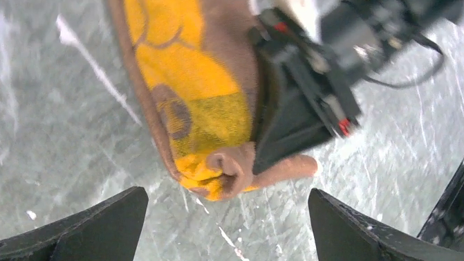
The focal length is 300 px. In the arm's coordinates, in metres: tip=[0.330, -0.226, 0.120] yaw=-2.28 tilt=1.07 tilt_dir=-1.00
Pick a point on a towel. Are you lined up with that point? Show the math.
Towel: pixel (189, 57)
Going straight down, the gripper lands at: (165, 192)
Offset right in the image ≈ 0.011 m
Offset up in the image ≈ 0.115 m
Image right, in the arm's axes = (cos(yaw), sin(yaw)) = (cos(-2.28), sin(-2.28)) = (-0.651, -0.759)
Image up, in the arm's axes = (-sin(yaw), cos(yaw)) = (0.759, -0.651)
Move = offset right × image right + offset up × image up = 0.011 × (-0.651, -0.759) + 0.115 × (0.759, -0.651) = (0.080, -0.083) m
New position = tip + move = (0.330, -0.226) + (0.080, -0.083) = (0.410, -0.309) m
Length of the move = √(0.080² + (-0.083)²) = 0.115 m
Lined up (within 0.02 m)? 0.115 ≥ 0.02, so no
